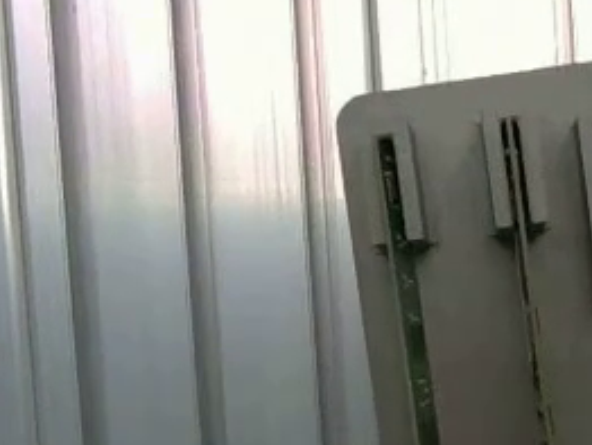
[request] Judging by depth only, is point (x=75, y=32) nearer to the viewer than point (x=525, y=396)? Format: JSON
[reply] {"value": false}
[request] Distance of point (x=545, y=371) from the lens, in mm? Format: JSON
[reply] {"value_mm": 261}
[request] Along the viewing direction, how far away is point (x=91, y=37), in mm? Format: JSON
[reply] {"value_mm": 316}
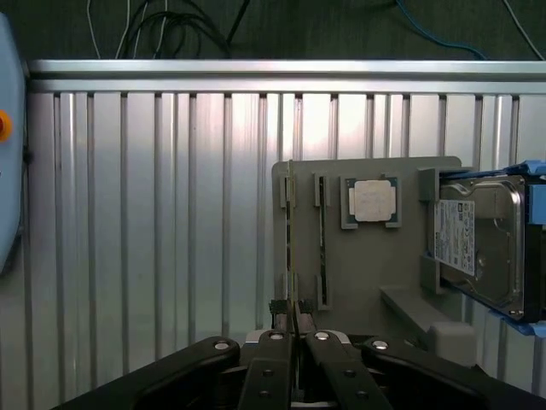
[request] Judging by depth only, is point (x=341, y=18) nearer to the viewer than point (x=95, y=112)? Format: JSON
[reply] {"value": false}
[request] Distance of point (x=360, y=54) from the lens, in mm? Format: JSON
[reply] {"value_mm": 1196}
[request] Along the viewing direction, how far away is point (x=470, y=349), in mm? Format: JSON
[reply] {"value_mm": 235}
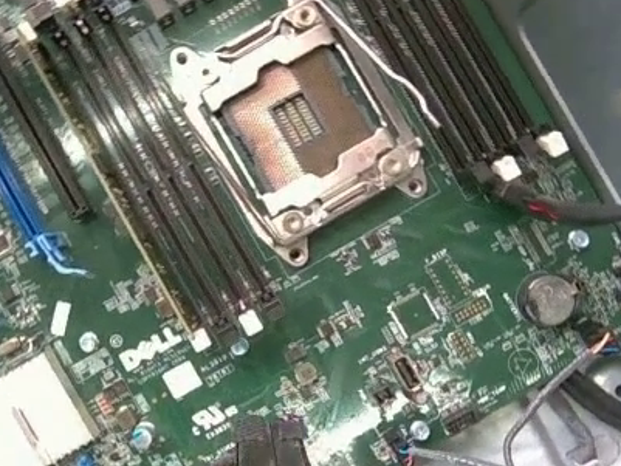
[request] Distance of point (x=116, y=220) from the lens, in mm? Format: JSON
[reply] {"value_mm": 246}
[request] Along the viewing direction, how far away is point (x=344, y=175), in mm? Format: JSON
[reply] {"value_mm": 250}
